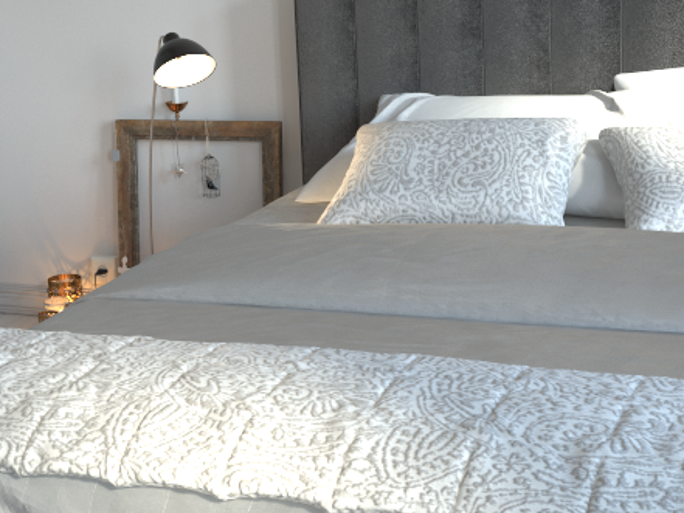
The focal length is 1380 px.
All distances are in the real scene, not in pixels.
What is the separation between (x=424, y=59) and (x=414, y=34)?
68 millimetres

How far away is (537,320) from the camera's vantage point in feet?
7.36

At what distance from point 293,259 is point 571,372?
30.0 inches

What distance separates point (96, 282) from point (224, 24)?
2.99 feet

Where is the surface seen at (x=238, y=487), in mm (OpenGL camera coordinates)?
(-124, -273, -1647)

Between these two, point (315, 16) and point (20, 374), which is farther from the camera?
point (315, 16)

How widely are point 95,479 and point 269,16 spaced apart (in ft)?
7.52

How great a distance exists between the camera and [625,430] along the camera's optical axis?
5.39ft

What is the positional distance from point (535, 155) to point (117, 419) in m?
1.37

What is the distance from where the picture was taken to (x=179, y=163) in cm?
399

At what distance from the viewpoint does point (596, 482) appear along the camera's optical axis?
156cm

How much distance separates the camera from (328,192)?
323cm

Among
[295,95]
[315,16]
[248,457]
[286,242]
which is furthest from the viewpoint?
[295,95]

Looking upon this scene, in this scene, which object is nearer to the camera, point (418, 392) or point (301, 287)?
point (418, 392)

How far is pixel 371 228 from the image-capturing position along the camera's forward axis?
8.77ft

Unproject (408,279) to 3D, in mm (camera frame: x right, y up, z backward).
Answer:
(110, -38, -2345)

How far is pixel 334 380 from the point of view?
1808mm

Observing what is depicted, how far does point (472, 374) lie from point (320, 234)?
2.92 feet

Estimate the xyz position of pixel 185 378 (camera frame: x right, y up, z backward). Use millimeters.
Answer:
(-211, -164, -1849)

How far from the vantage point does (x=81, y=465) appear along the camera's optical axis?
1720 millimetres

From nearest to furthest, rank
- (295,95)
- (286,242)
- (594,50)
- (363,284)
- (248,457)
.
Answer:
(248,457)
(363,284)
(286,242)
(594,50)
(295,95)

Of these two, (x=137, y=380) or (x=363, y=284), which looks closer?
(x=137, y=380)

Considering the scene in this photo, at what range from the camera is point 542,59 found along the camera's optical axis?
343 cm
